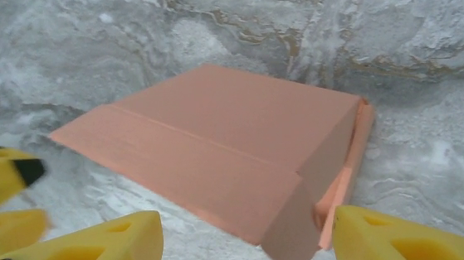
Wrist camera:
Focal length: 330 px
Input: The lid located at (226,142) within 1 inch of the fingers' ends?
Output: no
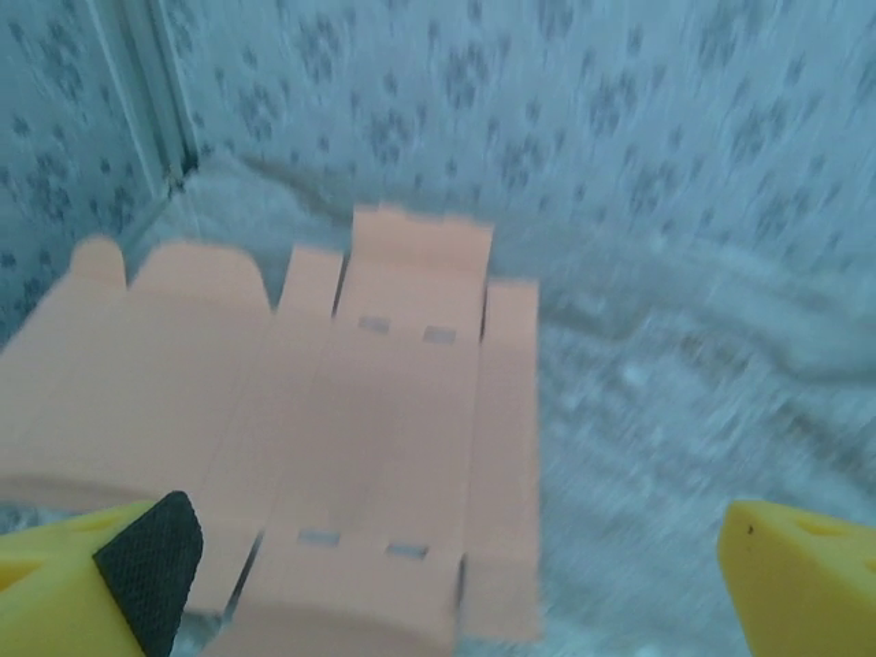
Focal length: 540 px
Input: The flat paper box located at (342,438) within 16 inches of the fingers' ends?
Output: yes
